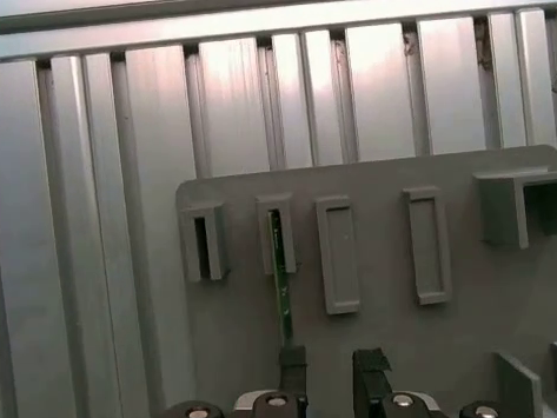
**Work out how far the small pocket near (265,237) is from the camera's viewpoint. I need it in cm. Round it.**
23 cm

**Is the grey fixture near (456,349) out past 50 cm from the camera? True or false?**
False

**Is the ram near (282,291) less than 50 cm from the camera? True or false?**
True

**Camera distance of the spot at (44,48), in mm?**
252 mm

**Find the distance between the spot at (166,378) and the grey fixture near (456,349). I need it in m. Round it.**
0.16 m

